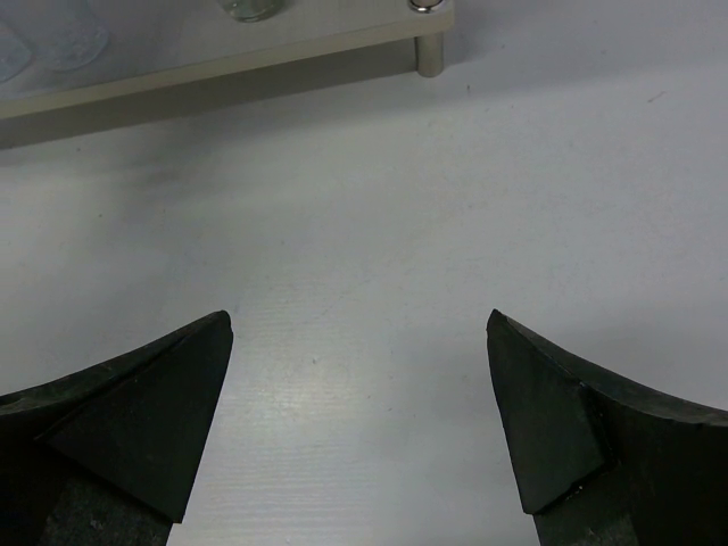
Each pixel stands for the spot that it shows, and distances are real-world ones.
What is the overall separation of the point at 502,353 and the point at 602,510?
5.6 cm

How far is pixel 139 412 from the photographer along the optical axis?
92 millimetres

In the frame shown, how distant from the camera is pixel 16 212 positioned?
0.415 meters

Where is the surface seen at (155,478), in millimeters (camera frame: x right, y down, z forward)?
(-48, 46, 97)

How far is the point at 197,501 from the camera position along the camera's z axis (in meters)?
0.279

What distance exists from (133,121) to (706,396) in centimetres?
52.3

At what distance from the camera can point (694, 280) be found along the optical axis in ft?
0.954

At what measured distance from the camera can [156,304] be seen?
346mm

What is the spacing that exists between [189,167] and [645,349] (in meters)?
0.387

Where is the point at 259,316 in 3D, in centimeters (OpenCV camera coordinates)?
(-8.3, 3.4, 32.8)

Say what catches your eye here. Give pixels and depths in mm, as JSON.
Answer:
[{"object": "table", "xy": [364, 205], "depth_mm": 356}]

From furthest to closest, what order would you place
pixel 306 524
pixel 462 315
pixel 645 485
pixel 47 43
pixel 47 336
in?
1. pixel 47 43
2. pixel 47 336
3. pixel 462 315
4. pixel 306 524
5. pixel 645 485

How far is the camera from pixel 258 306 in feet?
1.089

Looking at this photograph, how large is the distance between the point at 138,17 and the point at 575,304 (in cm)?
44.6

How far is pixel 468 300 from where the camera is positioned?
1.013 feet

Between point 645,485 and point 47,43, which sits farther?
point 47,43

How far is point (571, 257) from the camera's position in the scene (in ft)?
1.019

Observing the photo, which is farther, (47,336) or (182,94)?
(182,94)
